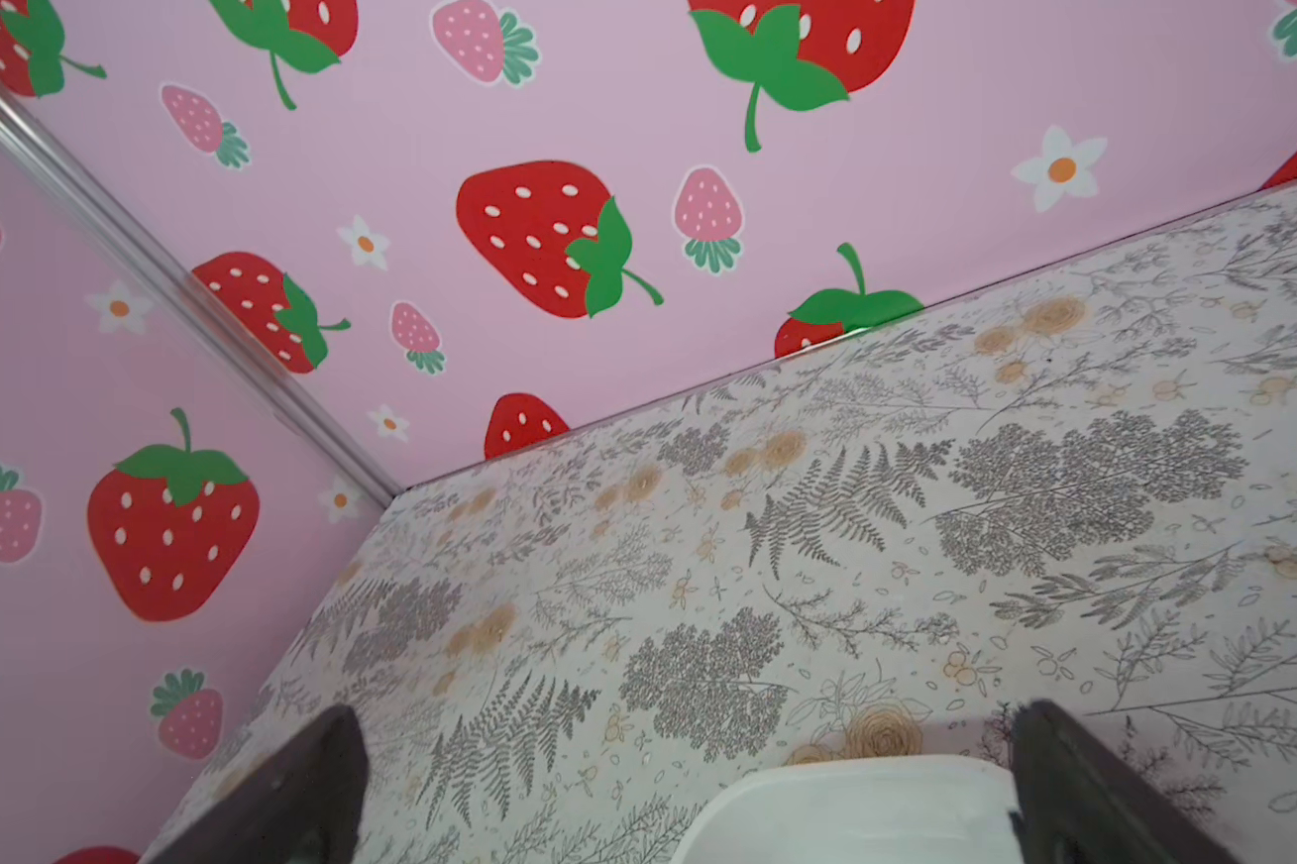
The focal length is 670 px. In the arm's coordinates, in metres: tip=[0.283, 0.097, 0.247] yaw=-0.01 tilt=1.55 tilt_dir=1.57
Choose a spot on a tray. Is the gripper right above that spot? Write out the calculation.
Tray: pixel (831, 814)
Going straight down, the gripper lands: below the image
Error right in the image ≈ -0.046 m
Error up in the image ≈ 0.097 m
Image right, in the arm's axes = (cos(yaw), sin(yaw)) = (cos(-0.01), sin(-0.01)) = (1.000, -0.010)
Image up, in the arm's axes = (-sin(yaw), cos(yaw)) = (0.010, 1.000)
Move = error right · image right + error up · image up = -0.046 · (1.000, -0.010) + 0.097 · (0.010, 1.000) = (-0.045, 0.097) m
New position = tip + move = (0.283, 0.097) + (-0.045, 0.097) = (0.238, 0.194) m
Length of the move = √((-0.045)² + 0.097²) = 0.107 m
Lined up (within 0.02 m)? 0.107 ≥ 0.02, so no
